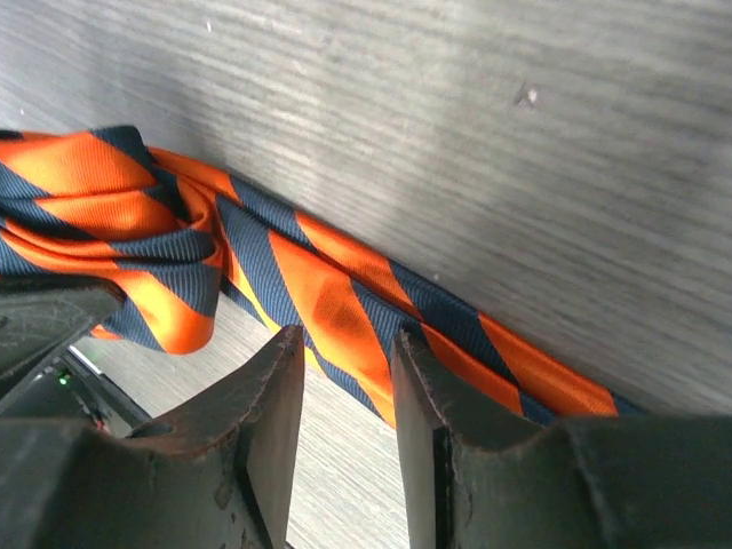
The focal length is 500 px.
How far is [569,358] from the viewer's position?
12.0cm

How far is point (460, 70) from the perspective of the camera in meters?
0.103

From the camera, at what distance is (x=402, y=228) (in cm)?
13.3

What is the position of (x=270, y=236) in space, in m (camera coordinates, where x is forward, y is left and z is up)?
(0.153, 0.030, 0.012)

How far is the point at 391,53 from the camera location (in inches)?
4.35

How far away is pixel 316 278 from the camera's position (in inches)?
5.83

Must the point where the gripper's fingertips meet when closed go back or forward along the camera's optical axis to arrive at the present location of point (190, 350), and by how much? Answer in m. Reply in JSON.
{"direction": "forward", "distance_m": 0.037}

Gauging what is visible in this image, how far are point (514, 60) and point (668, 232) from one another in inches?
1.74

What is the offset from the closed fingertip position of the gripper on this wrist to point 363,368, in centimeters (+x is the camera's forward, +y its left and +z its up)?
(0.2, -0.5, -0.9)

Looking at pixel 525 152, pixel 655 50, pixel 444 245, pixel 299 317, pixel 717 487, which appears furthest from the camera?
pixel 299 317

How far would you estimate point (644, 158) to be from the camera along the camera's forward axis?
0.090 metres

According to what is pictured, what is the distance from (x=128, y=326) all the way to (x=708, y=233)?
176 millimetres

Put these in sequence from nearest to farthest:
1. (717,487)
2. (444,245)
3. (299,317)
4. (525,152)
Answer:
1. (717,487)
2. (525,152)
3. (444,245)
4. (299,317)

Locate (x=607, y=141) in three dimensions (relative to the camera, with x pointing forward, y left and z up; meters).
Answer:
(0.093, -0.045, 0.025)

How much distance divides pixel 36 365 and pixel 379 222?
0.441 feet

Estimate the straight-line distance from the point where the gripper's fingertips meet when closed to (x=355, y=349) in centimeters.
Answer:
0.4

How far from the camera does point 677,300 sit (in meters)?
0.098

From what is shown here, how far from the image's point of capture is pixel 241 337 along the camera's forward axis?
0.713ft

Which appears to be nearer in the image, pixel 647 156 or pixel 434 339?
pixel 647 156

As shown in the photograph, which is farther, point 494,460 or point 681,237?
point 681,237

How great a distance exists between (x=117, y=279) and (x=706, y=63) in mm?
164

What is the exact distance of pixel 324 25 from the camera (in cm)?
11.8

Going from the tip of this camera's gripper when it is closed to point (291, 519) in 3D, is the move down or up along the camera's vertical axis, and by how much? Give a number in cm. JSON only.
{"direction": "down", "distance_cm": 12.5}

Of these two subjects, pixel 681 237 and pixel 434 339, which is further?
pixel 434 339

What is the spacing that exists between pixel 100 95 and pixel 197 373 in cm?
14.7

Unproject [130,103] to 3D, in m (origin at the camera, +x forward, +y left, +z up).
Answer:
(0.184, 0.088, 0.064)
